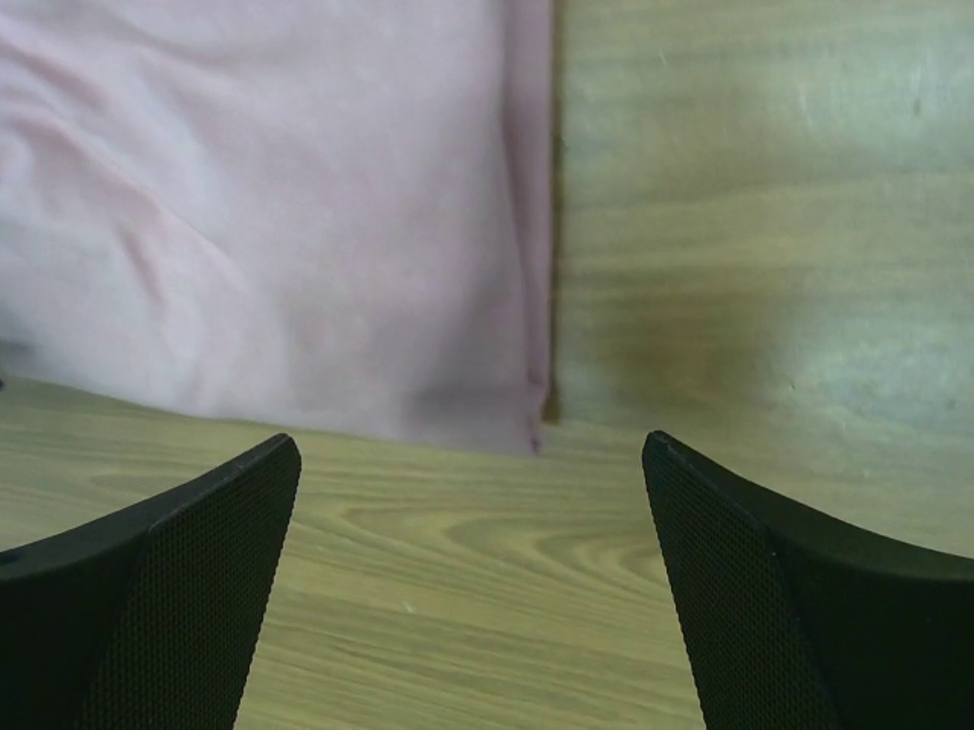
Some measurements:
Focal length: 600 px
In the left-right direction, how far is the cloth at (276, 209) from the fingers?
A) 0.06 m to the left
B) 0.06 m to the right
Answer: A
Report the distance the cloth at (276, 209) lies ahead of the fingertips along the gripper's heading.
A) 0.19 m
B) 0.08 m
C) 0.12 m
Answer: B
